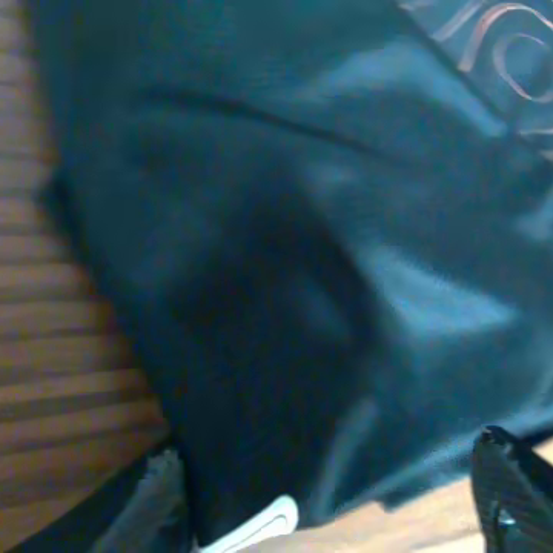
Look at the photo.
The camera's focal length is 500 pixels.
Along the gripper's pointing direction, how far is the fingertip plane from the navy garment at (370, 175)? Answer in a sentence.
Along the tool axis, the navy garment at (370, 175) sits beyond the tool tip by 6 cm.

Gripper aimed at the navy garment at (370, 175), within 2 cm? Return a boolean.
false

